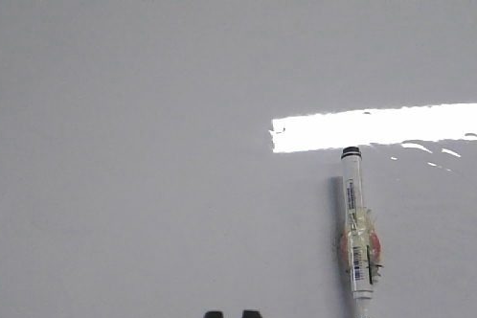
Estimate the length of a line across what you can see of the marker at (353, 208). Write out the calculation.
Actual size ≈ 12.0 cm
Opposite edges: (343, 150), (371, 299)
Size in the image = sqrt((371 - 343)^2 + (299 - 150)^2) = 152 px
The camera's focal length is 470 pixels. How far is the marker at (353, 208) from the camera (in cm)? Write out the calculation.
Depth = focal length * actual size / size in the image = 470 * 12.0 / 152 = 37.1 cm
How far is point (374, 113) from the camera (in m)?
0.400
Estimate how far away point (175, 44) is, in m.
0.438
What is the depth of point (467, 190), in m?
0.373
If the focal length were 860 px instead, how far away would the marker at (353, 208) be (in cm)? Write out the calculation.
Depth = focal length * actual size / size in the image = 860 * 12.0 / 152 = 67.9 cm
